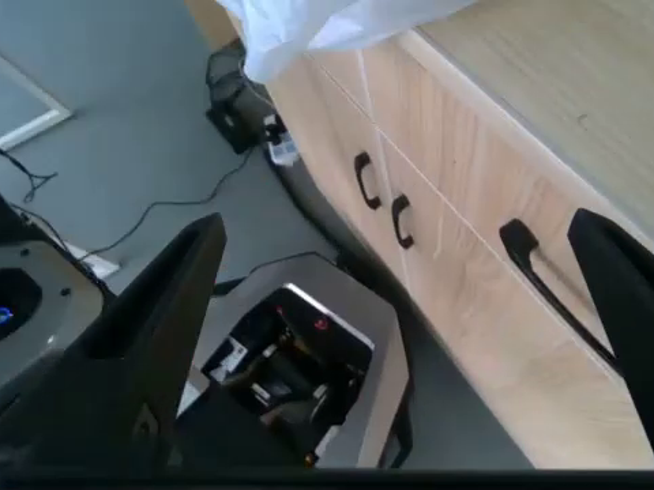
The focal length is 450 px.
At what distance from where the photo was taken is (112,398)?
0.07 m

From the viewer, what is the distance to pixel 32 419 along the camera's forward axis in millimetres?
67

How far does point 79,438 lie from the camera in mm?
64

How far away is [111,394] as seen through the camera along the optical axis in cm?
7.0

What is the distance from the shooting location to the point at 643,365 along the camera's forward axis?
0.08 metres

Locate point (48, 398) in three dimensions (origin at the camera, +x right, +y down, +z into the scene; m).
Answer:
(-0.041, 0.023, 0.070)

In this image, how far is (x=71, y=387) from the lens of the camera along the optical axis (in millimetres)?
71

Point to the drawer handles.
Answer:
(363, 183)

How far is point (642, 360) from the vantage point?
0.08 meters

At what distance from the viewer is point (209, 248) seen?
111 mm

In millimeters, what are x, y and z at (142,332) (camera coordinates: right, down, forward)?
(-32, 15, 81)
